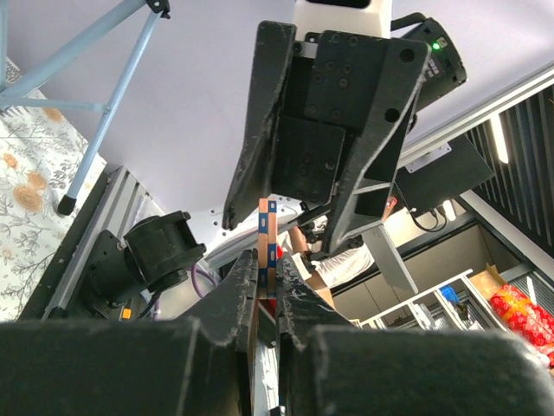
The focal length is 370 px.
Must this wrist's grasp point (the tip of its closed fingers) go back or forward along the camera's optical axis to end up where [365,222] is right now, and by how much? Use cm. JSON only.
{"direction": "forward", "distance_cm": 6.4}

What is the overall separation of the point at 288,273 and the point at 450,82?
227 mm

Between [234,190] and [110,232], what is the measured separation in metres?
0.461

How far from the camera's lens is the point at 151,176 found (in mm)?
766

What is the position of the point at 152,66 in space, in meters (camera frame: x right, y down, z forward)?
(-0.221, -0.251, 0.655)

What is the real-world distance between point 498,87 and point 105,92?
2.566 feet

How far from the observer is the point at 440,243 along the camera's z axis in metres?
4.903

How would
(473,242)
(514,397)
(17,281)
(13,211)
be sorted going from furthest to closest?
(473,242), (13,211), (17,281), (514,397)

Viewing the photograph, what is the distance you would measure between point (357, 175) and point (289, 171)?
68mm

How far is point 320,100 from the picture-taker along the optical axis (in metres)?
0.222

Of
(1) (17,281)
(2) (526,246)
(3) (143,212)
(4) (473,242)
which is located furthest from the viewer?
(4) (473,242)

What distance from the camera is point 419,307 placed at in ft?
13.044

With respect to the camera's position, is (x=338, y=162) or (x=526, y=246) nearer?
(x=338, y=162)

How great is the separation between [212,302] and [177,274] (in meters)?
0.378

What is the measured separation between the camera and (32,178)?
49.1 centimetres

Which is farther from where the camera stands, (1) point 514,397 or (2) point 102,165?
(2) point 102,165

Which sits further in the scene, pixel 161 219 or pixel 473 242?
pixel 473 242

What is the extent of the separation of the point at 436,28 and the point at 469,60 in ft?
1.860

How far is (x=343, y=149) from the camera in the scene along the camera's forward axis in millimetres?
226

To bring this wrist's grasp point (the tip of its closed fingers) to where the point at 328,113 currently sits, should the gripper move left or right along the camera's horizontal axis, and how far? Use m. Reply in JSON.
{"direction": "right", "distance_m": 0.035}

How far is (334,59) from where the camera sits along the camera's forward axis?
21.5 cm

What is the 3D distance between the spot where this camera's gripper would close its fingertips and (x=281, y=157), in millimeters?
100

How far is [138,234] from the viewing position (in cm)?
43.9

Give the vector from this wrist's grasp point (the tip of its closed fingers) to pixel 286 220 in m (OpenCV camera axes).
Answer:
(0.018, -0.001, 0.435)

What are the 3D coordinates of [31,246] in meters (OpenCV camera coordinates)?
(-0.290, 0.045, 0.430)

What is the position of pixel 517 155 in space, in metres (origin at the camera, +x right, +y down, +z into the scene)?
(2.413, -0.526, 3.755)

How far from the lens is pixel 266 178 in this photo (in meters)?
0.219
